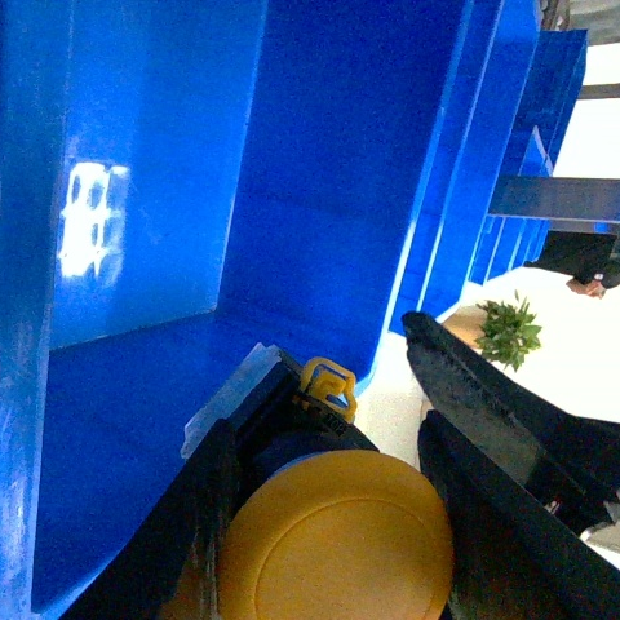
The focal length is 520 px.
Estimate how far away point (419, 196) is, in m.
0.41
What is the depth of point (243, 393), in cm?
11.7
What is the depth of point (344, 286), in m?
0.45
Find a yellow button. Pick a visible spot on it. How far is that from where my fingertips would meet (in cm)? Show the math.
Where the fingertips would meet: at (316, 426), depth ≈ 10.2 cm
Yellow button: at (344, 536), depth ≈ 7.6 cm
Forward = object depth - fingertip depth = 7.6 - 10.2 = -2.6 cm
Right of the fingertips ≈ 0.2 cm
Down from the fingertips ≈ 1.1 cm
Distance = sqrt(forward^2 + right^2 + down^2) = sqrt((-2.6)^2 + 0.2^2 + 1.1^2) = 2.8 cm
